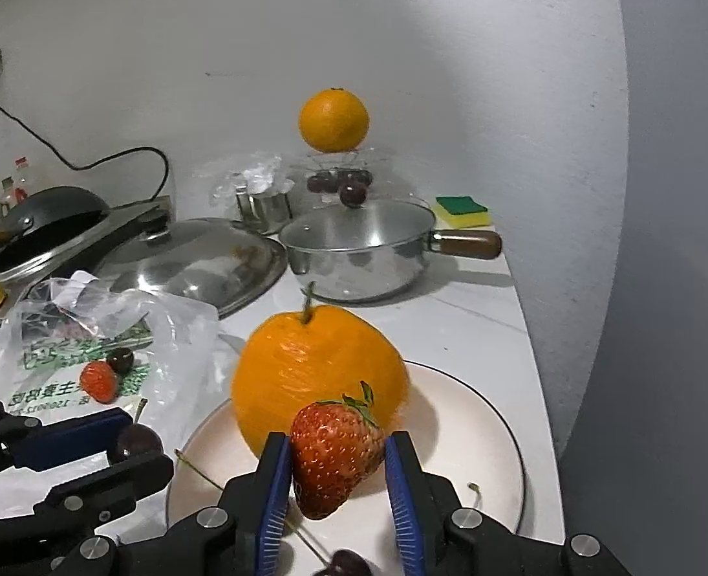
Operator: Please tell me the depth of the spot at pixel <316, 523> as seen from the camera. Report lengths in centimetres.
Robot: ~18 centimetres.
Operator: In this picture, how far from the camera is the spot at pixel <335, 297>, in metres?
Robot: ~0.39 metres.
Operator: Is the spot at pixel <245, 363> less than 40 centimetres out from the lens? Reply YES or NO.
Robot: YES.
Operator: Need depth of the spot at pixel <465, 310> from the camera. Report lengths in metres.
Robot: ~0.37 metres.
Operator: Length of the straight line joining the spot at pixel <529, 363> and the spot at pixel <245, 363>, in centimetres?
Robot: ~22 centimetres.
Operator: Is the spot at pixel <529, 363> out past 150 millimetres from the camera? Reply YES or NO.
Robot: YES.
